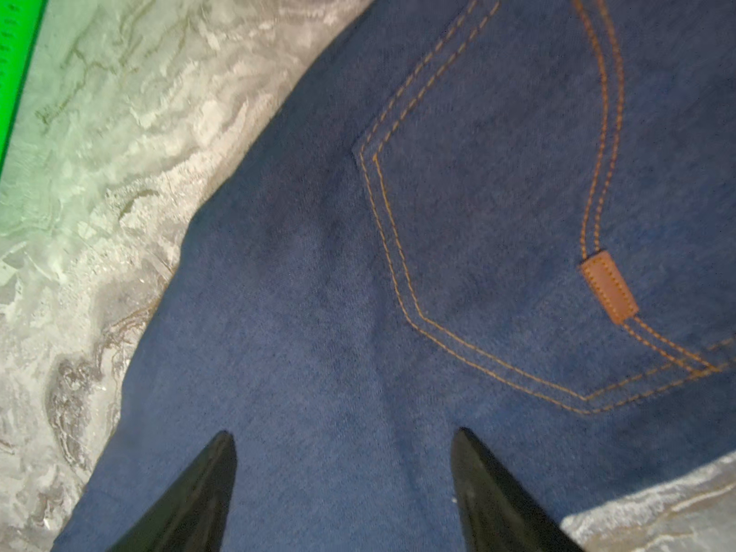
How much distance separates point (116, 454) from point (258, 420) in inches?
6.22

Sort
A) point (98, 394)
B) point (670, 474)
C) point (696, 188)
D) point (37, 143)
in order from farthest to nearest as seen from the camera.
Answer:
1. point (98, 394)
2. point (37, 143)
3. point (670, 474)
4. point (696, 188)

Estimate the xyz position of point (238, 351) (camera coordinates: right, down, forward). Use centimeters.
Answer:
(-7.6, 4.1, 17.4)

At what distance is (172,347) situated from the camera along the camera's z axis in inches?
7.42

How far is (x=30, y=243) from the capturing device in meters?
0.212

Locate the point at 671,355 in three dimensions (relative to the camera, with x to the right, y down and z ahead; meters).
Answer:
(0.112, 0.028, 0.127)

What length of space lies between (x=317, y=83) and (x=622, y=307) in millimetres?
153

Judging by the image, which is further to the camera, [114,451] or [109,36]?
[114,451]

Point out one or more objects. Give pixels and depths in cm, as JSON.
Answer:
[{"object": "back pocket", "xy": [494, 240], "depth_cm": 13.0}]

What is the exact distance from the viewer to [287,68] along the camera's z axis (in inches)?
5.81

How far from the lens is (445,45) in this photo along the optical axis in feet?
0.396

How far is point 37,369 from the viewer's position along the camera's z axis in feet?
0.796

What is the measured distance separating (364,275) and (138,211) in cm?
15.4

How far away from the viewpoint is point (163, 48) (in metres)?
0.158

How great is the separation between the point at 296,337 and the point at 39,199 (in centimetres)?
21.6

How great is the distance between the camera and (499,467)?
3.11 inches

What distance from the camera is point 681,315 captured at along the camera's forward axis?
0.121m

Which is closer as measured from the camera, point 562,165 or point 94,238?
point 562,165
